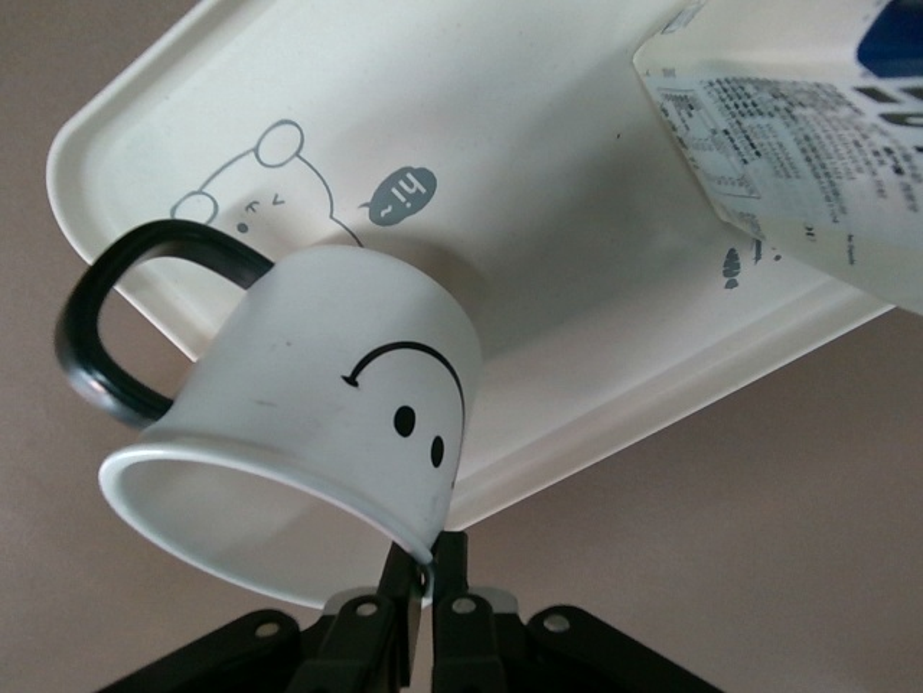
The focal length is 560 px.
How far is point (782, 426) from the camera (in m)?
0.26
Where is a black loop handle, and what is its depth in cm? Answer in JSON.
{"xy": [84, 360], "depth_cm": 12.4}
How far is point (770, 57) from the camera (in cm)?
11.2
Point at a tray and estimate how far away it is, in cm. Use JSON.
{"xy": [485, 145], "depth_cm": 19.3}
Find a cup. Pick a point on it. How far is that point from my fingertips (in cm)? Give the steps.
Where the fingertips would meet: pixel (430, 564), depth ≈ 16.4 cm
Cup: pixel (303, 454), depth ≈ 11.9 cm
Ahead = object depth − fingertip depth = 11.9 − 16.4 = -4.5 cm
Right of the fingertips ≈ -2.4 cm
Down from the fingertips ≈ -4.1 cm
Distance = √(ahead² + right² + down²) = √((-4.5)² + (-2.4)² + (-4.1)²) = 6.5 cm
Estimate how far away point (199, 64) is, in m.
0.18
